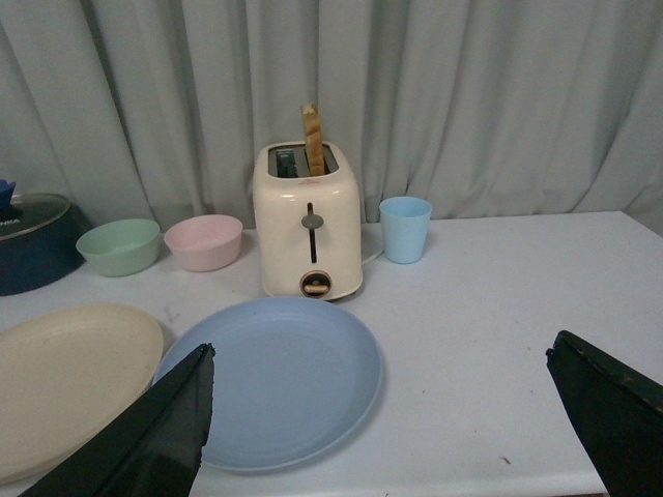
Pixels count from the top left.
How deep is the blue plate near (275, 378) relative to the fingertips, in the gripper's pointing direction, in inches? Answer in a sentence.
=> Only counting the approach direction, the blue plate near (275, 378) is forward of the fingertip plane by 9.2 inches.
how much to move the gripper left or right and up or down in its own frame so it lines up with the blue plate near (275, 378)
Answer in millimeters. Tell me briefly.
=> Move the gripper 69 millimeters left and 261 millimeters down.
